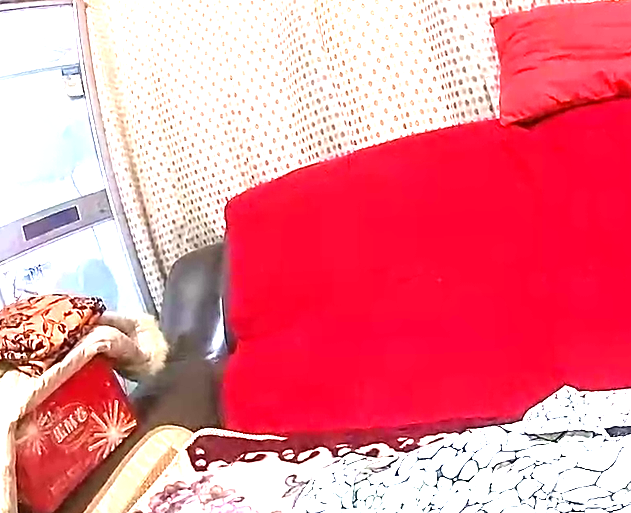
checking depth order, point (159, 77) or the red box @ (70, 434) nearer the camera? red box @ (70, 434)
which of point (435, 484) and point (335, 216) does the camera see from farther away point (335, 216)
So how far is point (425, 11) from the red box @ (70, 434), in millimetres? 1150
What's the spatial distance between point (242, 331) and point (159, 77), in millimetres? 829
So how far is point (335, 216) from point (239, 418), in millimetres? 437
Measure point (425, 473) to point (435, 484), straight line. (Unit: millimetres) 26
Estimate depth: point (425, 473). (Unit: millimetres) 512
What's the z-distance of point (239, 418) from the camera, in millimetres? 931
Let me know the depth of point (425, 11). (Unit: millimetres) 1070
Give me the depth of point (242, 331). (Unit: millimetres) 1052
